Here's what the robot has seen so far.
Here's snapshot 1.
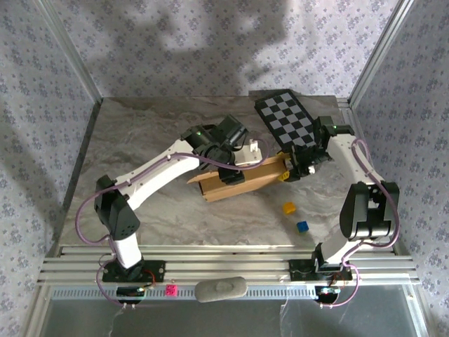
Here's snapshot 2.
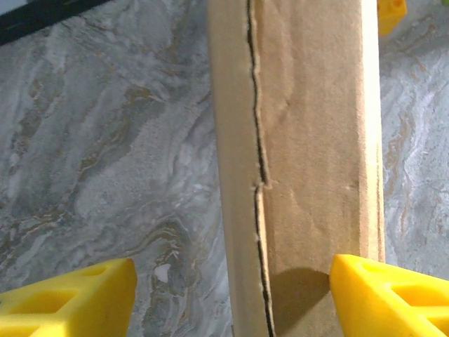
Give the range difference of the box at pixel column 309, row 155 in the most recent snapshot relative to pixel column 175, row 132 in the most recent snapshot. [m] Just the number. -0.212
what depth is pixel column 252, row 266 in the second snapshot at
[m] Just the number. 0.088
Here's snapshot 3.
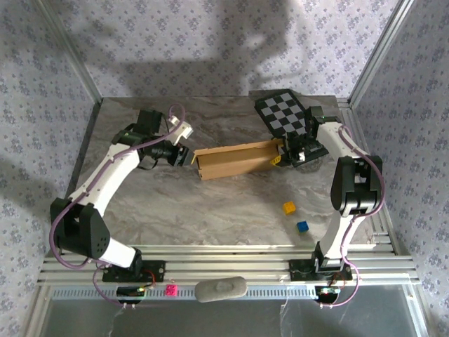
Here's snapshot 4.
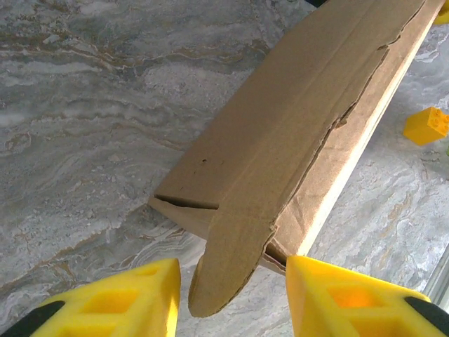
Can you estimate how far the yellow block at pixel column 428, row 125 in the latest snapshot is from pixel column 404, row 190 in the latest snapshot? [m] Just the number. 0.089
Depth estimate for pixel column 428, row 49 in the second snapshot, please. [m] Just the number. 0.250
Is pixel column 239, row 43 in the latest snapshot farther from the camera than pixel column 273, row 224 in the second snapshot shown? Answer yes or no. Yes
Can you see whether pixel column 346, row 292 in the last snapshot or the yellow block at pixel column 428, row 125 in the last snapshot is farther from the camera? yellow block at pixel column 428, row 125 in the last snapshot
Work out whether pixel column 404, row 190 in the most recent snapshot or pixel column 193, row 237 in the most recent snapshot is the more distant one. pixel column 404, row 190 in the most recent snapshot
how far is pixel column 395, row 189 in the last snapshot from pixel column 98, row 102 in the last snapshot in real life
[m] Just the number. 0.374
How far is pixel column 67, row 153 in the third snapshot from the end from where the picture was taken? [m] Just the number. 0.325
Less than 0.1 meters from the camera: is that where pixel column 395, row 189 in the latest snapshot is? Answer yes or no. No
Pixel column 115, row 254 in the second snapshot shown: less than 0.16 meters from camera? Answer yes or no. No
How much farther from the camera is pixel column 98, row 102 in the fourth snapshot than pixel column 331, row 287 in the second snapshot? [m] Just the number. 0.186
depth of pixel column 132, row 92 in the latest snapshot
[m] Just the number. 0.293
